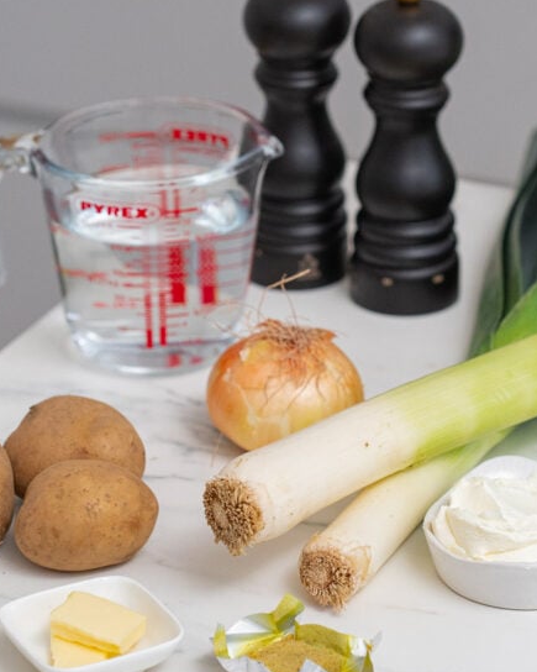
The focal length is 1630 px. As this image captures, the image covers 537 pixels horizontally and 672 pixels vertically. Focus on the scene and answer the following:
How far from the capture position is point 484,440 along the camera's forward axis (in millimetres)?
1058

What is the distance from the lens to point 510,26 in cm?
223

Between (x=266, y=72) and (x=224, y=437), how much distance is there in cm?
32

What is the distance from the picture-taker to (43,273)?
102 inches

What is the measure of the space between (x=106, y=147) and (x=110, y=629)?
496mm

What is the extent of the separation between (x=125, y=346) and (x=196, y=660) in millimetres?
356

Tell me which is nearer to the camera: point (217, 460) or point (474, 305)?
point (217, 460)

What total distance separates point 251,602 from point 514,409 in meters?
0.22

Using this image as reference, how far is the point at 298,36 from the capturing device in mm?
1235

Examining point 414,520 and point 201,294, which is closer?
point 414,520

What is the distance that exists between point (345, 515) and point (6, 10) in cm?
171

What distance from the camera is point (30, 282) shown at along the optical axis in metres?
2.60

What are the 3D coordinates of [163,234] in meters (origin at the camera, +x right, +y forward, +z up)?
(-0.07, 1.16, 0.07)

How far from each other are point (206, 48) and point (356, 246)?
1.19m

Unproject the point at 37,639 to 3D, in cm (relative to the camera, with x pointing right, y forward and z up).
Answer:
(-12, 88, -16)

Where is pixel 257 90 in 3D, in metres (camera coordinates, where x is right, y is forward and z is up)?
(-0.02, 2.37, 0.36)

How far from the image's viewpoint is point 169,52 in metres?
2.43

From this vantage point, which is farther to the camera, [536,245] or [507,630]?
[536,245]

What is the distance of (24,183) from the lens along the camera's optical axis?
8.23 feet

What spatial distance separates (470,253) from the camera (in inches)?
54.5

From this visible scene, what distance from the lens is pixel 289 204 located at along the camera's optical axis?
1.29 metres

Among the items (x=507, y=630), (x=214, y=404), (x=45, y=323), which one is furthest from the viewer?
(x=45, y=323)

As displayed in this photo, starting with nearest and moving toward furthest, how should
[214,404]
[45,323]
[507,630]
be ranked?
1. [507,630]
2. [214,404]
3. [45,323]
